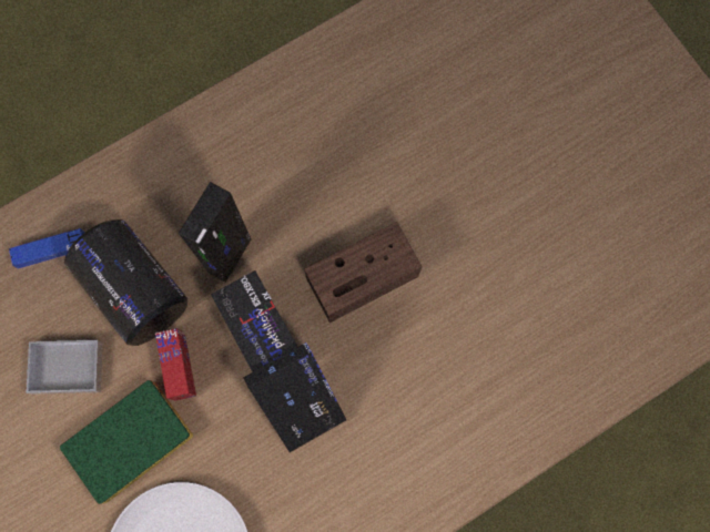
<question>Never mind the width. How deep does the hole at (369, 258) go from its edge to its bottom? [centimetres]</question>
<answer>about 1.0 centimeters</answer>
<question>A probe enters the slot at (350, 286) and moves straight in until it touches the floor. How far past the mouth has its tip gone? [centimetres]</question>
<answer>about 1.6 centimeters</answer>
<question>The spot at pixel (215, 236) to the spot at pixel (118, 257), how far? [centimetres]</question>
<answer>about 11.8 centimeters</answer>
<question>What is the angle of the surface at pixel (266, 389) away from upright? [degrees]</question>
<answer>about 34°</answer>
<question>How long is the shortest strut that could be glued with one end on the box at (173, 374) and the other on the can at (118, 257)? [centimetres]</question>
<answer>about 0.5 centimeters</answer>
